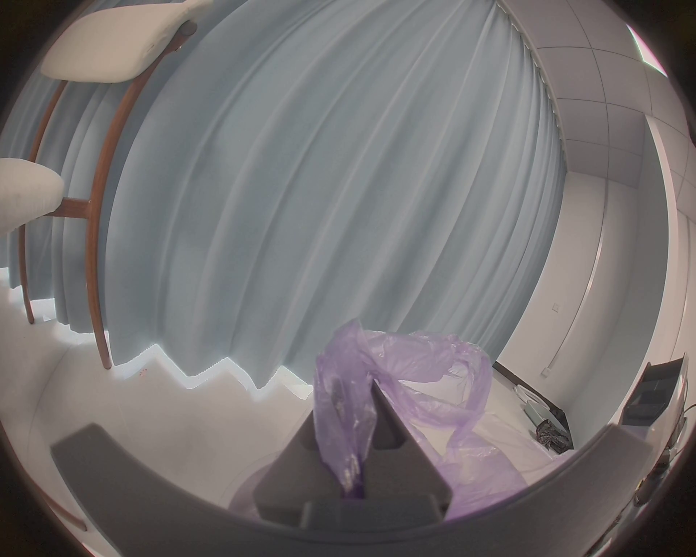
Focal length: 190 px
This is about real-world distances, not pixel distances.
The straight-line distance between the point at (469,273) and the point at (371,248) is 23.0 in.
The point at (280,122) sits 11.2 in from the camera.
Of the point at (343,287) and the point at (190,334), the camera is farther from the point at (343,287).
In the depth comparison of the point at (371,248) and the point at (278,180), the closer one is the point at (278,180).
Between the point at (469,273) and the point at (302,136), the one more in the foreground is the point at (302,136).
